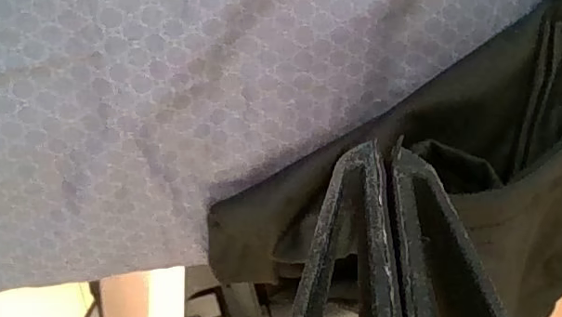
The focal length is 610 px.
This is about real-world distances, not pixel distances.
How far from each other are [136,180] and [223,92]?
0.047m

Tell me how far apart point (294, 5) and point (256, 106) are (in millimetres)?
39

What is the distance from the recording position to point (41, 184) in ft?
0.739

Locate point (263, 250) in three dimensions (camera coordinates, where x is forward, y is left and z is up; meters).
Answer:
(0.245, 0.007, -0.037)

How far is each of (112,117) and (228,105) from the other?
0.131 ft

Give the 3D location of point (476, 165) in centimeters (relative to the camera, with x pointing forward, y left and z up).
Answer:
(22.0, -7.3, -0.2)

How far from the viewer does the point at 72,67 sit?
0.205 meters

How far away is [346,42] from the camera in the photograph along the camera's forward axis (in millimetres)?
218

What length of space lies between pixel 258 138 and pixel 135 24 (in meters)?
0.061

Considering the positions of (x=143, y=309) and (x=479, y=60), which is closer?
(x=479, y=60)

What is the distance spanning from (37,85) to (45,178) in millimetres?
36

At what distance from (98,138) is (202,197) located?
0.046m

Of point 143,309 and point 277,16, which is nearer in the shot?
point 277,16

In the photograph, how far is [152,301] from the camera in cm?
60.3

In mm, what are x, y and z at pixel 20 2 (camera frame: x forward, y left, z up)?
(195, 80, 48)

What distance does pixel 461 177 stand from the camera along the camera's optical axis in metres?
0.224

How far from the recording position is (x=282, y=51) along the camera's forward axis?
8.49 inches

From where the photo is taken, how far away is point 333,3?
8.31 inches

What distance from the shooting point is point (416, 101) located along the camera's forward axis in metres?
0.221

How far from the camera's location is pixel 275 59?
0.712 ft
